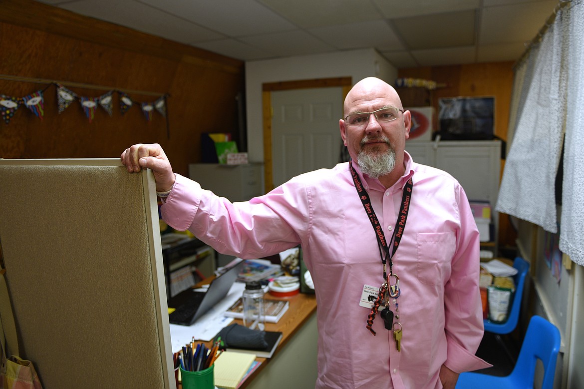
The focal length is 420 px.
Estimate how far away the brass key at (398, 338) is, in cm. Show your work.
Edge pixels: (398, 322), (398, 351)
True span parallel to the image plane ≈ 9.3 cm
Apparent span = 351 - 322 = 29 px
Distance from the camera = focal length · true span / apparent span = 420 · 9.3 / 29 = 134.7 cm
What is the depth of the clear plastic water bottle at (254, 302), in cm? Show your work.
Edge pixels: (253, 281), (253, 329)
True span parallel to the image plane ≈ 23.0 cm
Apparent span = 329 - 281 = 48 px
Distance from the camera = focal length · true span / apparent span = 420 · 23.0 / 48 = 201.2 cm
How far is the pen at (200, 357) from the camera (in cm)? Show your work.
Edge pixels: (202, 343), (197, 371)
True span parallel to the image plane ≈ 9.2 cm
Apparent span = √((202 - 197)² + (371 - 343)²) = 28 px
Distance from the camera = focal length · true span / apparent span = 420 · 9.2 / 28 = 138.0 cm
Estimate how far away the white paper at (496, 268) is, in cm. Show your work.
Edge pixels: (482, 262), (512, 276)
True span parallel to the image plane ≈ 24.4 cm
Apparent span = √((512 - 482)² + (276 - 262)²) = 33 px
Distance from the camera = focal length · true span / apparent span = 420 · 24.4 / 33 = 310.5 cm
